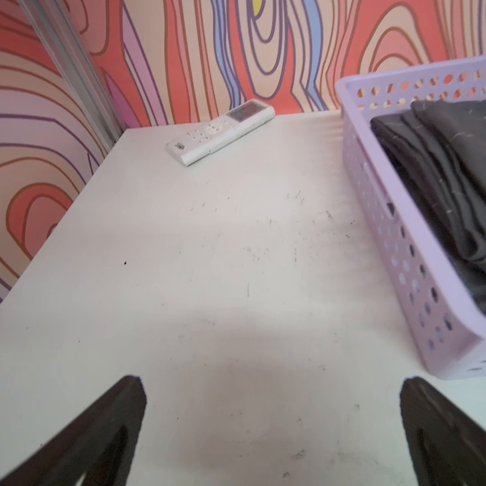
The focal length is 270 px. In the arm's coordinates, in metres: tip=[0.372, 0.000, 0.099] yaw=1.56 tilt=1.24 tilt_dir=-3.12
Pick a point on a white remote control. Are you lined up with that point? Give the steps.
White remote control: pixel (221, 131)
Where the gripper would land if lowered vertically: (286, 443)
Offset right in the picture ~ -0.071 m
Offset up in the picture ~ 0.329 m
Picture right, in the arm's axes = (cos(yaw), sin(yaw)) = (cos(1.56), sin(1.56)) = (0.011, 1.000)
Picture up, in the arm's axes = (-sin(yaw), cos(yaw)) = (-1.000, 0.011)
Move = offset right * picture right + offset up * picture up = -0.071 * (0.011, 1.000) + 0.329 * (-1.000, 0.011) = (-0.330, -0.067) m
Goal = tip + move = (0.372, 0.000) + (-0.330, -0.067) = (0.042, -0.067) m
Length of the move = sqrt((-0.330)**2 + (-0.067)**2) = 0.337 m
Lined up (within 0.02 m)? 0.337 >= 0.02, so no
